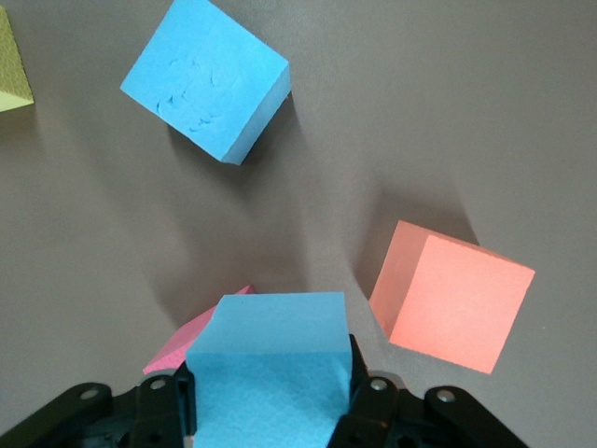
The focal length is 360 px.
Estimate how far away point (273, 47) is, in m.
0.229
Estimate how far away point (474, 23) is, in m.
0.226
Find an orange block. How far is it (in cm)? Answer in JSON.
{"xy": [452, 294], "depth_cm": 18.8}
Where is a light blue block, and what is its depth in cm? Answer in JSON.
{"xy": [269, 359], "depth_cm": 11.9}
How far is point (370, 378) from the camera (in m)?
0.119
